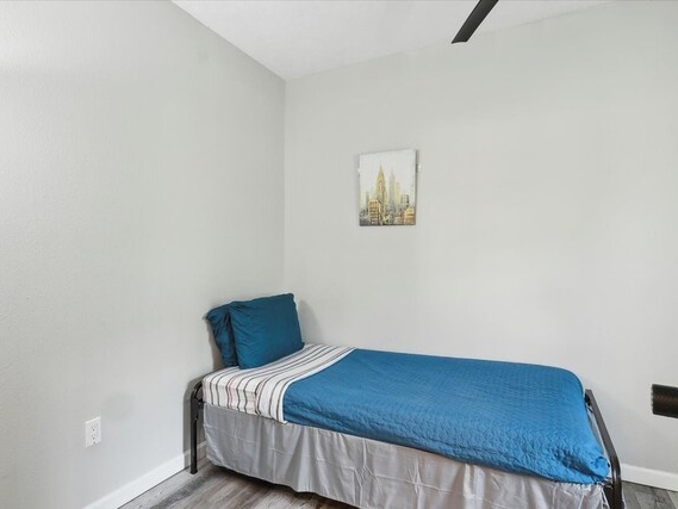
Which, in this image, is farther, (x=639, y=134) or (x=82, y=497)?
(x=639, y=134)

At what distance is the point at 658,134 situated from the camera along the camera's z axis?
201 cm

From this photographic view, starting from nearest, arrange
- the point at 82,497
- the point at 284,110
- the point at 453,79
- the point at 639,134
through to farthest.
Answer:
the point at 82,497 → the point at 639,134 → the point at 453,79 → the point at 284,110

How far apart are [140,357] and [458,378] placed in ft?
5.56

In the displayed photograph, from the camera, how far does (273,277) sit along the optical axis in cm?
299

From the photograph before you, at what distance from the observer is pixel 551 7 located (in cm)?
217

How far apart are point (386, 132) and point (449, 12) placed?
82 centimetres

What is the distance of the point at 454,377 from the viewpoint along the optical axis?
209cm

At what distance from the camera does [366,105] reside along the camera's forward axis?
9.23 ft

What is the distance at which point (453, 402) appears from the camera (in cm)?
175

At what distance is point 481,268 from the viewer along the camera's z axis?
2.42 m

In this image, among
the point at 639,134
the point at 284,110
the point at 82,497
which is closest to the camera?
the point at 82,497

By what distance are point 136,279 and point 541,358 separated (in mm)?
2334

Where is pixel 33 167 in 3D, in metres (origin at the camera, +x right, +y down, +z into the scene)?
(-1.23, -0.35, 1.57)

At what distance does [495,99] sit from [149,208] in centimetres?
217

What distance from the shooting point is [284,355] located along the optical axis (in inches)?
99.4

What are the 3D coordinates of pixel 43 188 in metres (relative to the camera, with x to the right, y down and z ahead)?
(-1.22, -0.27, 1.60)

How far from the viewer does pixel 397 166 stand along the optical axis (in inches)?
105

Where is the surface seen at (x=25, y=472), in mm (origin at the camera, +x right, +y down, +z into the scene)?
(-1240, 864, 1536)

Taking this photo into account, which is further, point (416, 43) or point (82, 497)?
point (416, 43)

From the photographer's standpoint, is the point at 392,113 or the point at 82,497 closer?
the point at 82,497

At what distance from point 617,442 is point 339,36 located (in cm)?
297

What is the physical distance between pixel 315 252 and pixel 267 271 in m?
0.40
